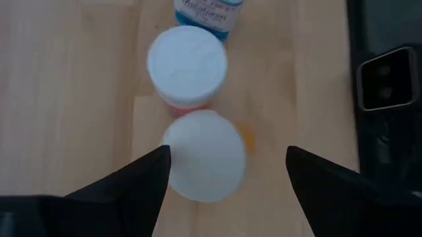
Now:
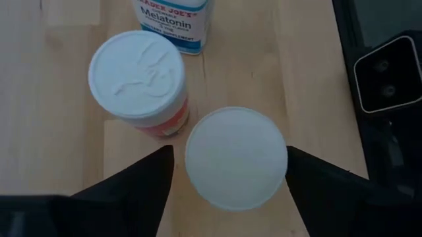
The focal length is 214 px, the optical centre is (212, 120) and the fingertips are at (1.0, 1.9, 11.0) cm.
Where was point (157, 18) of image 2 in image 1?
[196, 7]
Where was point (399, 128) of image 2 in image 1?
[390, 126]
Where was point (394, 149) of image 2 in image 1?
[383, 146]
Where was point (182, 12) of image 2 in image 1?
[222, 5]
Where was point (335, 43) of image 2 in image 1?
[343, 45]
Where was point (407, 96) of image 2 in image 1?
[401, 99]
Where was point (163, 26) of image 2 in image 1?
[199, 15]
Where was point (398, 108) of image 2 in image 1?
[392, 108]
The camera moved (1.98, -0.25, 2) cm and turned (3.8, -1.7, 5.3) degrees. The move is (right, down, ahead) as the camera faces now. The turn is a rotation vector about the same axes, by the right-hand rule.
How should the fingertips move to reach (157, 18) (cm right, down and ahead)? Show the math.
Same point in image 1: (196, 7)
Lens distortion: small
Without the rotation = (196, 7) rotated by (-3.8, 1.7, -5.3) degrees = (193, 26)
Disparity in x = 193 - 157 = 36 px
Pixels from centre = 193 - 212 = -19 px
Depth = (focal length · move right - pixels from centre · move ahead) / disparity = (214 · 1.98 - (-19) · 2) / 36 = (423.72 - (-38)) / 36 = 461.72 / 36 = 12.8 cm
Right of the camera = (x - centre x) · depth / focal length = (157 - 212) · 12.8 / 214 = -3.3 cm
Down from the camera = (y - centre y) · depth / focal length = (18 - 120) · 12.8 / 214 = -6.1 cm
From the fingertips = (right, down, depth) - fingertips = (-3.3, -6.1, 12.8) - (1.0, 1.9, 11.0) = (-4.3, -8.0, 1.8) cm
Would the fingertips close on that exact spot? no
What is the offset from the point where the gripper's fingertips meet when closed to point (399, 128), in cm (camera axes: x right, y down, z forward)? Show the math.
Same point in image 1: (390, 126)
Lens distortion: small
Without the rotation = (390, 126) rotated by (-3.8, 1.7, -5.3) degrees = (402, 123)
Disparity in y = 123 - 128 = -5 px, too small to triangulate
Estimated depth ≈ 14.9 cm
Right of the camera ≈ 13.2 cm
Down from the camera ≈ 0.5 cm
From the fingertips = (right, down, depth) - fingertips = (13.2, 0.5, 14.9) - (1.0, 1.9, 11.0) = (12.2, -1.4, 3.9) cm
Would the fingertips close on that exact spot? no
